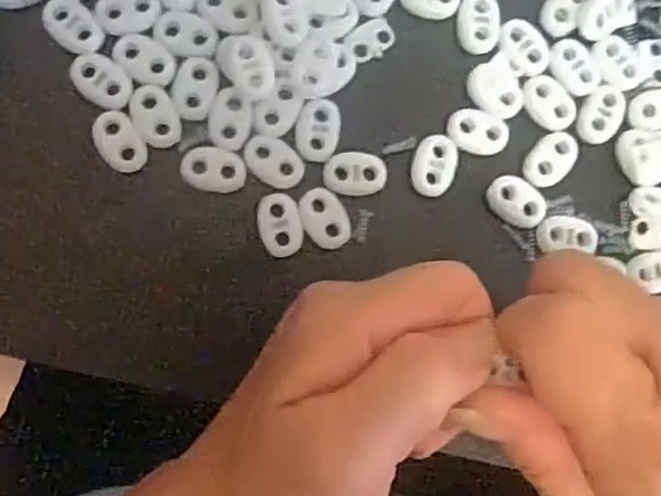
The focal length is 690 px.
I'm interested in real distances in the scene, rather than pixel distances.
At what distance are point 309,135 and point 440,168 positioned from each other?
49mm

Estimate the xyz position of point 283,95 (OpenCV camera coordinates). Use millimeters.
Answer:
(-17, -55, 251)

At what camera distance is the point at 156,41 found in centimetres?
24.6

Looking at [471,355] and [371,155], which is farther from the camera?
[371,155]

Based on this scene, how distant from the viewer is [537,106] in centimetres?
26.5

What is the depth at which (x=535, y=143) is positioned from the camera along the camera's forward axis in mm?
265

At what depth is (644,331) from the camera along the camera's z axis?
0.578 feet

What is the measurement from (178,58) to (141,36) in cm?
1.5

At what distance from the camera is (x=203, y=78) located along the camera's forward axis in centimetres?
24.7

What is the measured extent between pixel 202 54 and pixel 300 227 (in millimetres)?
71

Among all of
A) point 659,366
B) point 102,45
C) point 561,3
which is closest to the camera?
point 659,366

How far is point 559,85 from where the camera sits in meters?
0.267

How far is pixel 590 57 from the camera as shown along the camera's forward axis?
10.65 inches

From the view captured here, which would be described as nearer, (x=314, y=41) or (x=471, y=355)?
(x=471, y=355)

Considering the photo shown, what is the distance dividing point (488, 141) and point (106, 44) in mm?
142

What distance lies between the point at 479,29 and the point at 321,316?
0.141m

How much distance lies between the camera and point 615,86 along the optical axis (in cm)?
27.0

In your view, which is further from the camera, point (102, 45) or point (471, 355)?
point (102, 45)

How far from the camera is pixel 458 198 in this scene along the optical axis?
257 mm

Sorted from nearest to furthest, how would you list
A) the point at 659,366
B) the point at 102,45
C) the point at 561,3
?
1. the point at 659,366
2. the point at 102,45
3. the point at 561,3

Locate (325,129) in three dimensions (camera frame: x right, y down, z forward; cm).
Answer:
(-0.2, -4.3, 25.2)

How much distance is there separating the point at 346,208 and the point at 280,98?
0.150 ft

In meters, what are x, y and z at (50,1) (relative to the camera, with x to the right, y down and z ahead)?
(-0.098, -0.086, 0.241)
